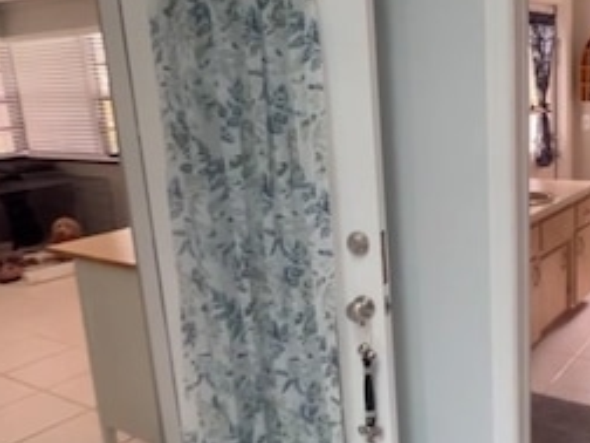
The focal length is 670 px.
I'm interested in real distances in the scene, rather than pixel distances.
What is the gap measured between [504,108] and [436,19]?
0.95 feet

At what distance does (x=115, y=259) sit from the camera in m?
2.54

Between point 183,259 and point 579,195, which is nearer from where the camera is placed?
point 183,259

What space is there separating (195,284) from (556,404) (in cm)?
175

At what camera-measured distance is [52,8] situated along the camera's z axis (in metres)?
6.50

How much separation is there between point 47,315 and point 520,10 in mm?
4226

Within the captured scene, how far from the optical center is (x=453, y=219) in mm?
1764

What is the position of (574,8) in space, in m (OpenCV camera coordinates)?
(2.14, -1.64, 4.88)

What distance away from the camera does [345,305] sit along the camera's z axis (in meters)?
1.84

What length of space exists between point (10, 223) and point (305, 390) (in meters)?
5.68

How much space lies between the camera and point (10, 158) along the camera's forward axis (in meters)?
7.24

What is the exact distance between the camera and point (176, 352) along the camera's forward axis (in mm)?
2301

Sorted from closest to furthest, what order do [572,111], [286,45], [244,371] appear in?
[286,45]
[244,371]
[572,111]

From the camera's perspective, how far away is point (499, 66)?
1.59 metres

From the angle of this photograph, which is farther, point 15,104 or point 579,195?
point 15,104

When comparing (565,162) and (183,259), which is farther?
(565,162)

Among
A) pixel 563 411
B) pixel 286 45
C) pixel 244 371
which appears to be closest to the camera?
pixel 286 45

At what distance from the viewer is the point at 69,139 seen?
22.7ft

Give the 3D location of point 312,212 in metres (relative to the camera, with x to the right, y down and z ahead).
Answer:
(0.06, -0.02, 1.80)

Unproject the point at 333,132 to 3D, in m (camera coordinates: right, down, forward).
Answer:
(0.11, -0.23, 1.76)

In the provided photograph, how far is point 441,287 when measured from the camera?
6.03 feet

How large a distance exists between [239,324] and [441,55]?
0.96 meters

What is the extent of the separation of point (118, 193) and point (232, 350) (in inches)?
190
